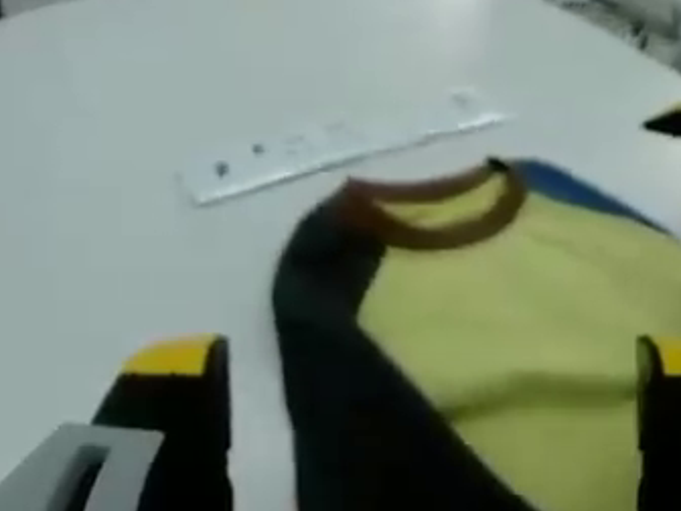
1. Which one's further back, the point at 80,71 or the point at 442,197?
point at 80,71
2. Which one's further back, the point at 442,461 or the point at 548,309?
point at 548,309
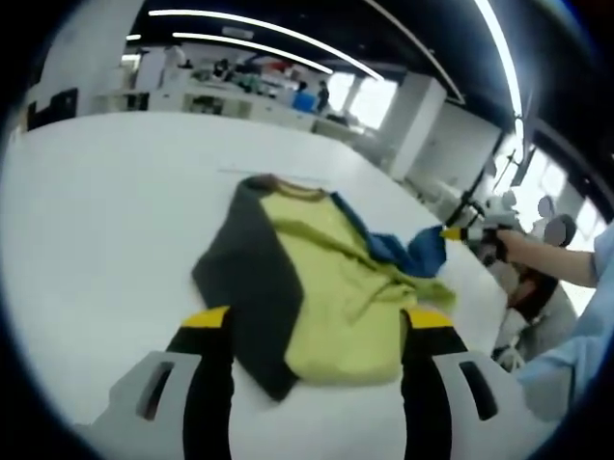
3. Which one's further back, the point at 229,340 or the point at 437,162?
point at 437,162
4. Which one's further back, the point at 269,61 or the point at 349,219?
point at 269,61
